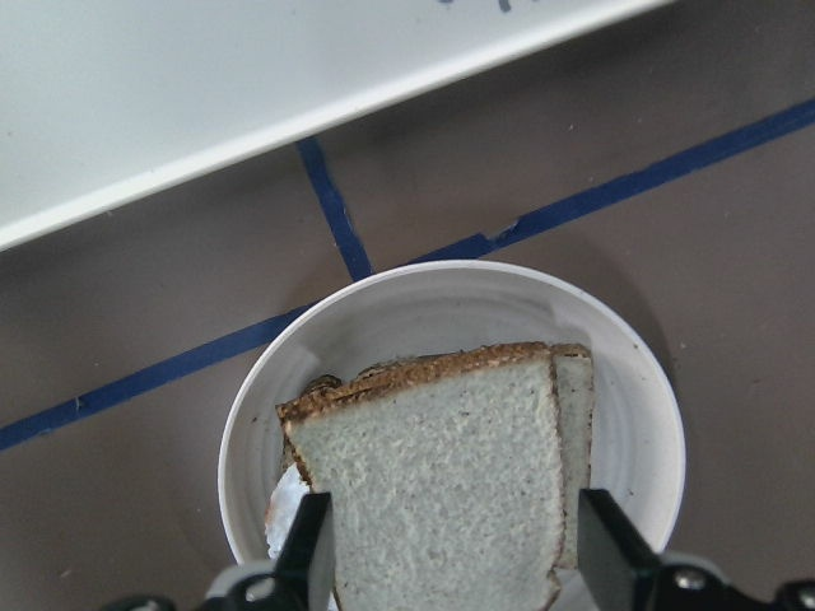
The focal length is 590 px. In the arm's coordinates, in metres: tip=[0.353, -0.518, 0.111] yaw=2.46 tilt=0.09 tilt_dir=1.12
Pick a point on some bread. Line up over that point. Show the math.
Bread: pixel (437, 457)
Spot straight below the gripper: (438, 425)
Offset right in the picture: about -0.001 m
Offset up in the picture: about -0.013 m
Picture right, in the arm's axes = (cos(yaw), sin(yaw)) = (cos(2.46), sin(2.46)) = (-0.777, 0.630)
Picture up, in the arm's axes = (-sin(yaw), cos(yaw)) = (-0.630, -0.777)
Move = offset right * picture right + offset up * picture up = -0.001 * (-0.777, 0.630) + (-0.013) * (-0.630, -0.777) = (0.009, 0.009) m
Target = tip + move = (0.353, -0.518) + (0.009, 0.009) = (0.362, -0.509) m
Length of the move = sqrt(0.009^2 + 0.009^2) = 0.013 m
Lined up already (within 0.02 m)? 0.013 < 0.02, so yes
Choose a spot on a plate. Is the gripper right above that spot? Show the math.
Plate: pixel (425, 308)
Spot straight below the gripper: (438, 425)
Offset right in the picture: about -0.004 m
Offset up in the picture: about 0.041 m
Picture right, in the arm's axes = (cos(yaw), sin(yaw)) = (cos(2.46), sin(2.46)) = (-0.777, 0.630)
Picture up, in the arm's axes = (-sin(yaw), cos(yaw)) = (-0.630, -0.777)
Move = offset right * picture right + offset up * picture up = -0.004 * (-0.777, 0.630) + 0.041 * (-0.630, -0.777) = (-0.023, -0.034) m
Target = tip + move = (0.353, -0.518) + (-0.023, -0.034) = (0.330, -0.552) m
Length of the move = sqrt((-0.023)^2 + (-0.034)^2) = 0.041 m
Lined up (within 0.02 m)? 0.041 >= 0.02, so no
